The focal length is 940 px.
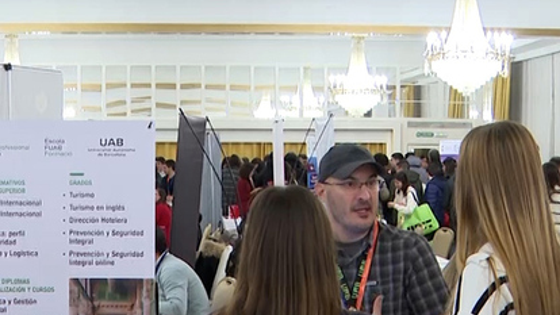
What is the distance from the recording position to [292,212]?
2.10 m

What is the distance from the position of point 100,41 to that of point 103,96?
1.05m

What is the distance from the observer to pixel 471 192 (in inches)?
89.8

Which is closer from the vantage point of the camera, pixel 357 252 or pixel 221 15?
pixel 357 252

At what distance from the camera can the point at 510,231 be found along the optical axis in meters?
2.20

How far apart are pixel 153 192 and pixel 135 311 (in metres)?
0.44

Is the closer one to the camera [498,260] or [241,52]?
[498,260]

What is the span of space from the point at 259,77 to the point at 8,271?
50.3 feet

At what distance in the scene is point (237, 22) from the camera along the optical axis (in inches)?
547

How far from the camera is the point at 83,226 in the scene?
3.33m

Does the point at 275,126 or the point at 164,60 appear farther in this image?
the point at 164,60

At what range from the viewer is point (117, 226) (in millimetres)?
3341

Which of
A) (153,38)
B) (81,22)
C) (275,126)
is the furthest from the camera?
(153,38)

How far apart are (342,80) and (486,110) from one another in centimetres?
521

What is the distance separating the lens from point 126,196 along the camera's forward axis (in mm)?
3351

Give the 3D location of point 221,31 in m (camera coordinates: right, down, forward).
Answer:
(-0.89, -1.87, 14.21)

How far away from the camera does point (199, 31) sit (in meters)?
14.1

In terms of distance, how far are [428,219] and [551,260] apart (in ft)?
17.5

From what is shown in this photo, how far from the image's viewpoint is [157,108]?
1780cm

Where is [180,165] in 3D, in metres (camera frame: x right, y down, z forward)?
(-0.44, 0.04, 4.19)

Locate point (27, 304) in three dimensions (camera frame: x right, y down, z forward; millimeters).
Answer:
(-920, 538, 3330)

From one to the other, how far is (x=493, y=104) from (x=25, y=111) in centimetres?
1582

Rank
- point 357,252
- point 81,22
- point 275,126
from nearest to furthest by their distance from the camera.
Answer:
point 357,252 → point 275,126 → point 81,22
